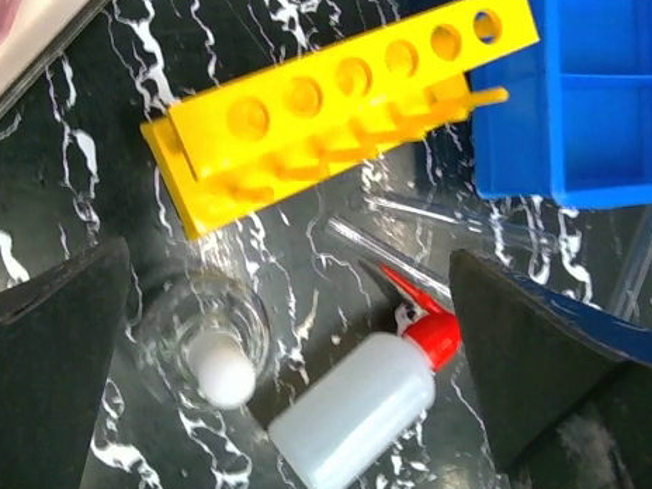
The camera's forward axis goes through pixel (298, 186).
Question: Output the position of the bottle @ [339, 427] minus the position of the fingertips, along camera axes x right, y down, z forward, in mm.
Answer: [27, 128, 183]

